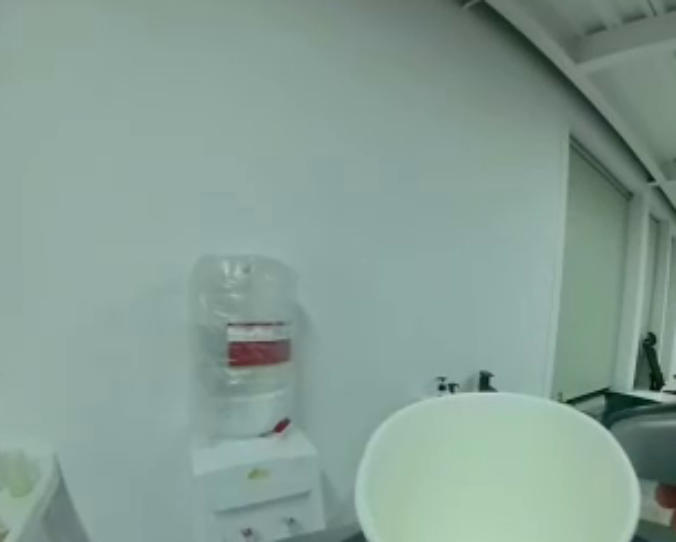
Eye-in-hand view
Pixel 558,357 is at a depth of 1.88 m.
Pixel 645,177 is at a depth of 2.32 m.
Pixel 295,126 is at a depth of 1.15 m.
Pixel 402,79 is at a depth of 1.32 m.
